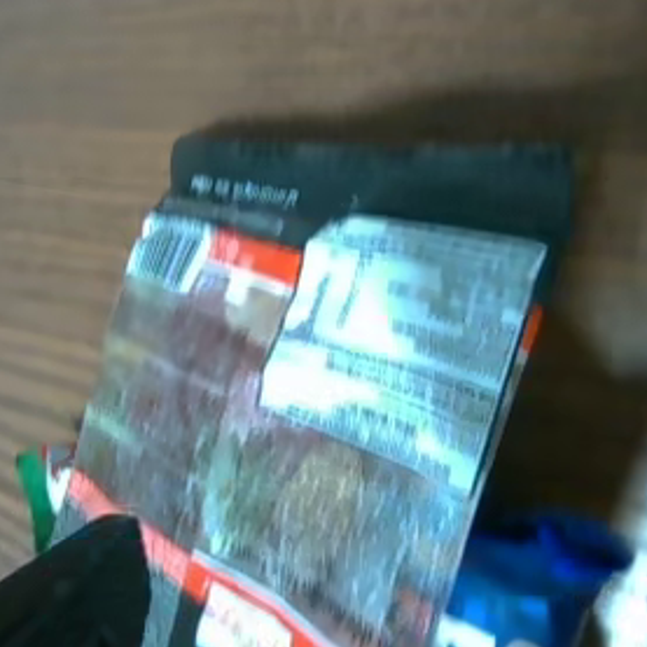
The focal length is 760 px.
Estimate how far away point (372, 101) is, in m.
0.168
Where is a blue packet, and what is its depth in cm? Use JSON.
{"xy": [517, 615], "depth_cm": 12.0}
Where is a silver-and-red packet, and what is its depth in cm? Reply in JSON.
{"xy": [318, 405], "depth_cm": 13.9}
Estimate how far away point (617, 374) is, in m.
0.146
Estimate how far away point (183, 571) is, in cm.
15.2
